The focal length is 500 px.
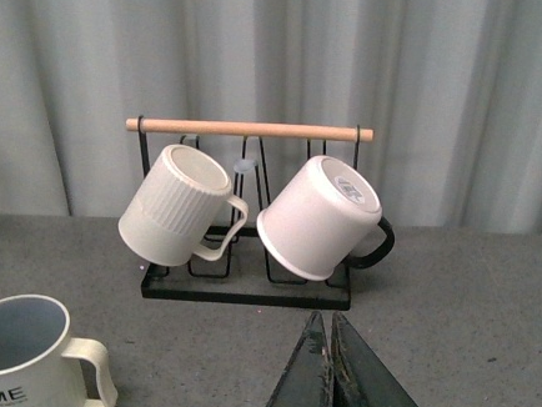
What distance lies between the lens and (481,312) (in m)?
0.53

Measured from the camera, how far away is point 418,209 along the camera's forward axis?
689 millimetres

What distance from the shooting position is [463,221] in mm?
721

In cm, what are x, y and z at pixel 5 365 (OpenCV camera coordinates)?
(-21.1, 12.9, 39.1)

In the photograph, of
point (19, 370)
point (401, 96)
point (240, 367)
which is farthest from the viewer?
point (401, 96)

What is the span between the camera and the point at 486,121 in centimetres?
66.0

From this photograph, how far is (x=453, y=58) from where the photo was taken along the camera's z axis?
0.58 meters

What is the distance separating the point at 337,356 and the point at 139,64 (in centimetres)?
56.0

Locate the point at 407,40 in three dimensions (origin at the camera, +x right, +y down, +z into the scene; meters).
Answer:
(0.168, -0.201, 0.613)

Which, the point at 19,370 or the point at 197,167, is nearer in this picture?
the point at 19,370

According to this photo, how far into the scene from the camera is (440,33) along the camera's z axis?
57.7 centimetres

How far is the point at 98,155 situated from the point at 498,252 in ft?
1.76

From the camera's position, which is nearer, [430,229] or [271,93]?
[271,93]

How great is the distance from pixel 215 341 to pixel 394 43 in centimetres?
41.3

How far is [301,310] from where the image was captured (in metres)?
0.53

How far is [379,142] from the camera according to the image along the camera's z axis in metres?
0.67

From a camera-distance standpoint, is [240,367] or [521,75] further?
[521,75]

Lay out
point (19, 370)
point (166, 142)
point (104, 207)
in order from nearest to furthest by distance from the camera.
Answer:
1. point (19, 370)
2. point (166, 142)
3. point (104, 207)

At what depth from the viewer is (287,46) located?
0.62 metres

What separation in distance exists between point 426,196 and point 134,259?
1.289ft

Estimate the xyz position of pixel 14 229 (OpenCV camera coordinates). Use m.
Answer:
(-0.344, 0.034, 0.663)

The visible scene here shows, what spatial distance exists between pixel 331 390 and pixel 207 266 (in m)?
0.51

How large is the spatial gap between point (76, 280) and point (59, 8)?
31.5 centimetres
